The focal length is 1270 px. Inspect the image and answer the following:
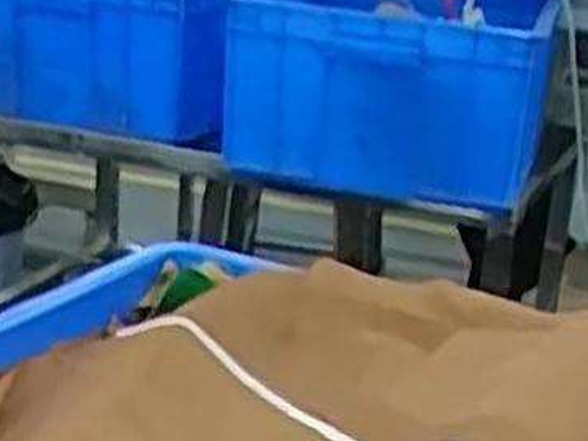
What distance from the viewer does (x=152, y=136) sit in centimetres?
164.3

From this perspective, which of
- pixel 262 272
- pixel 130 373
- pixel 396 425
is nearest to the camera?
pixel 396 425

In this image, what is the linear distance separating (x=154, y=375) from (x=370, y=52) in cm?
74.6

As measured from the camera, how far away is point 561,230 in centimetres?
266.2

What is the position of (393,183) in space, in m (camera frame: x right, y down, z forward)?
(0.113, -0.042, 1.438)

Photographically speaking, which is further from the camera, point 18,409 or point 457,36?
point 457,36

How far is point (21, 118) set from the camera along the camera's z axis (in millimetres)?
1719

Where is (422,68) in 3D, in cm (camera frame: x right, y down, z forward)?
(14.6, -17.1, 144.2)

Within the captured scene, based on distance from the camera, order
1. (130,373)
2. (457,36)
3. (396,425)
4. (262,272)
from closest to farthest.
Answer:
(396,425)
(130,373)
(262,272)
(457,36)

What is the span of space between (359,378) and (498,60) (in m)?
0.724

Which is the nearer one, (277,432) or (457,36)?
(277,432)

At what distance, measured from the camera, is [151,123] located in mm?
1649

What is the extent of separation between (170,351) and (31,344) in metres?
0.088

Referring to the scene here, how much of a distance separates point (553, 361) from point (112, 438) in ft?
0.861

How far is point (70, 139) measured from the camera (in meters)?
1.706

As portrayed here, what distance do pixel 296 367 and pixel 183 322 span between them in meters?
0.096

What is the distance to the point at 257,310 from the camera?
81.9 centimetres

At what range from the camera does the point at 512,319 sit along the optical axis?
81.1 cm

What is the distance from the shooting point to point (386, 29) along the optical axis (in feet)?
4.842

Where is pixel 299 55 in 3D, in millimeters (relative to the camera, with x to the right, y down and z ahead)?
(7, -188, 1468)

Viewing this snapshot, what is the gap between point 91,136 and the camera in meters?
1.671

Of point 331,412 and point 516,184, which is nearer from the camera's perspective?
point 331,412

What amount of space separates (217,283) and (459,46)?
615 mm
